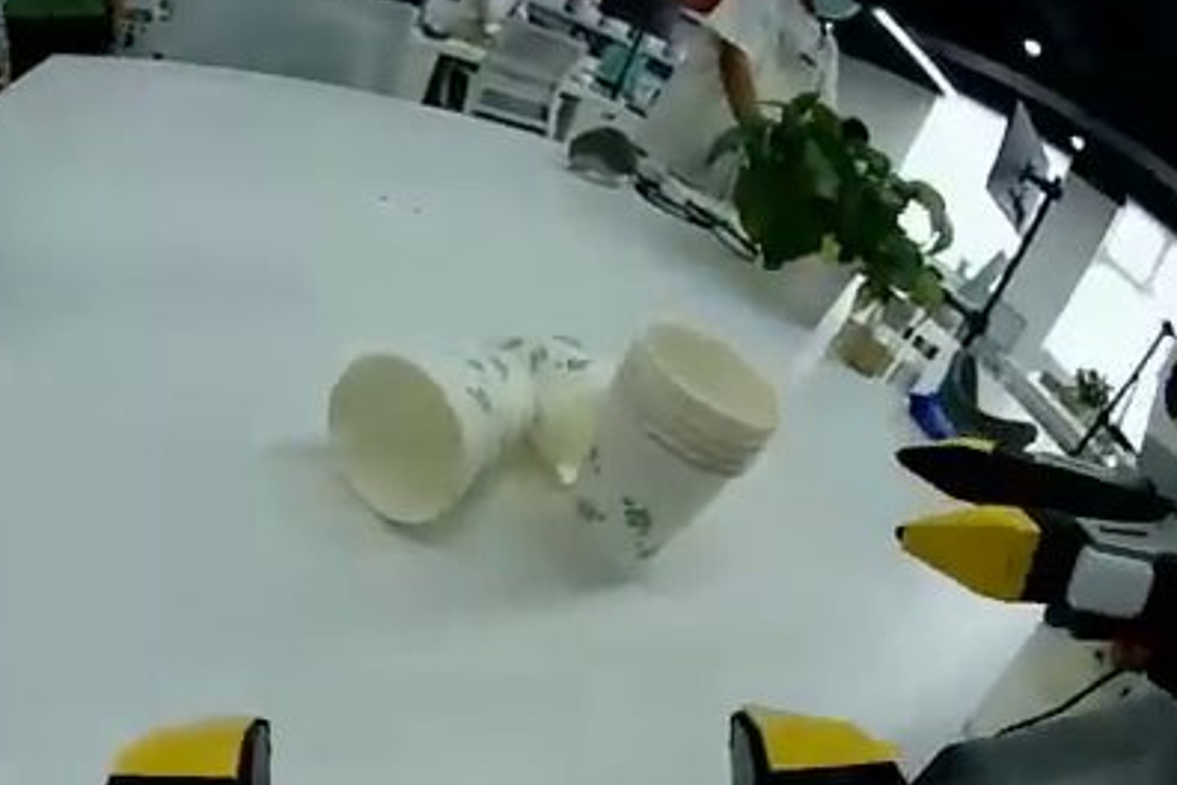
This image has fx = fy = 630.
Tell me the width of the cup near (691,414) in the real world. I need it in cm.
6.5
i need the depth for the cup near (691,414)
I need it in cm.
24.0
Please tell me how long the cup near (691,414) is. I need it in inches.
4.2
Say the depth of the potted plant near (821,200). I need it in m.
0.701
